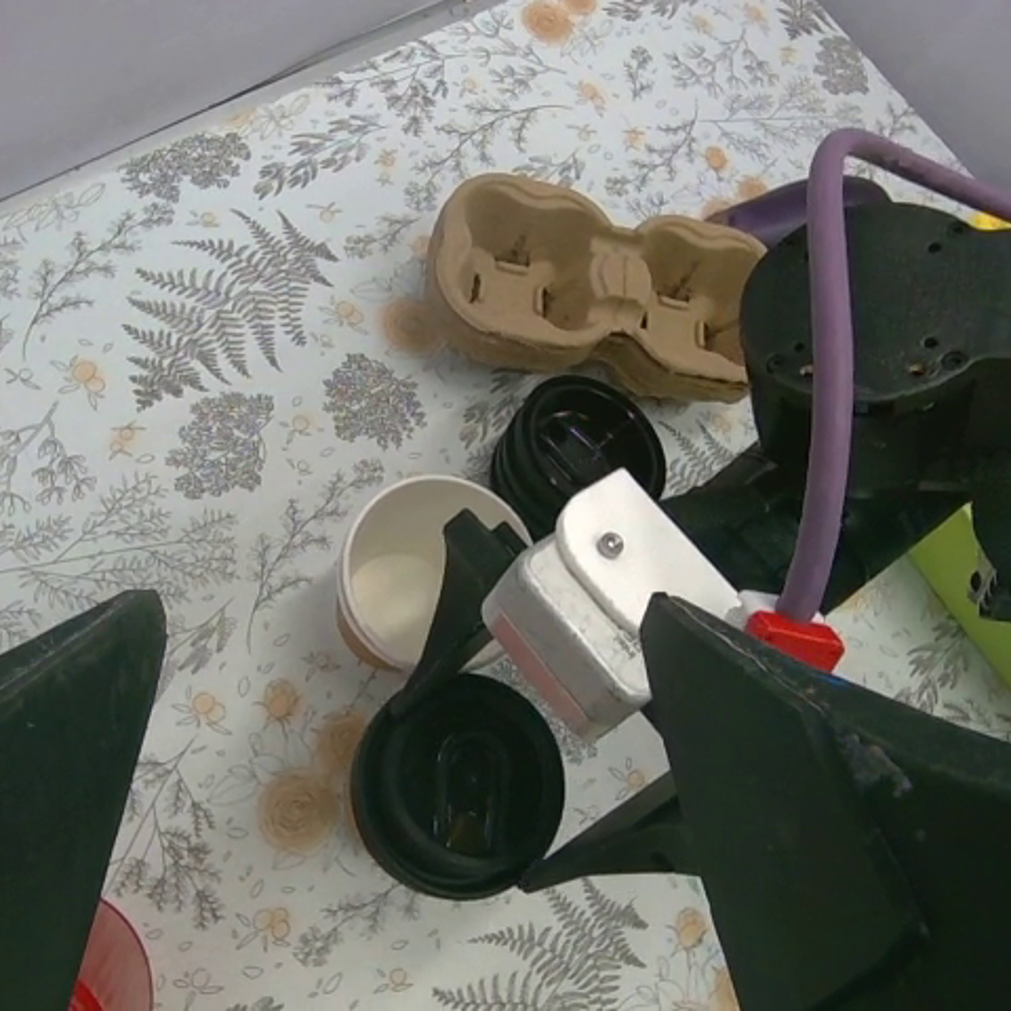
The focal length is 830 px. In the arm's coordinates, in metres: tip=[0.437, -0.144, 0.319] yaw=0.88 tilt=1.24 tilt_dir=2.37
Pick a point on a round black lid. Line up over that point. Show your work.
Round black lid: at (458, 780)
Where the gripper would land: (273, 745)
Offset right in the picture ≈ 0.068 m
Offset up in the picture ≈ -0.021 m
Picture right, in the arm's axes = (cos(yaw), sin(yaw)) = (cos(0.88), sin(0.88)) = (0.637, 0.771)
Picture up, in the arm's axes = (-sin(yaw), cos(yaw)) = (-0.771, 0.637)
Move = offset right · picture right + offset up · picture up = 0.068 · (0.637, 0.771) + (-0.021) · (-0.771, 0.637) = (0.060, 0.039) m
Goal = tip + move = (0.437, -0.144) + (0.060, 0.039) = (0.497, -0.105) m
Distance to move = √(0.060² + 0.039²) = 0.072 m
Lined up to begin with (within 0.02 m)? 0.072 ≥ 0.02, so no
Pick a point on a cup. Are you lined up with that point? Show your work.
Cup: at (392, 559)
Where the gripper would land: (273, 745)
Offset right in the picture ≈ 0.045 m
Offset up in the picture ≈ 0.079 m
Picture right, in the arm's axes = (cos(yaw), sin(yaw)) = (cos(0.88), sin(0.88)) = (0.637, 0.771)
Picture up, in the arm's axes = (-sin(yaw), cos(yaw)) = (-0.771, 0.637)
Move = offset right · picture right + offset up · picture up = 0.045 · (0.637, 0.771) + 0.079 · (-0.771, 0.637) = (-0.032, 0.085) m
Goal = tip + move = (0.437, -0.144) + (-0.032, 0.085) = (0.405, -0.059) m
Distance to move = √((-0.032)² + 0.085²) = 0.091 m
Lined up (within 0.02 m)? 0.091 ≥ 0.02, so no
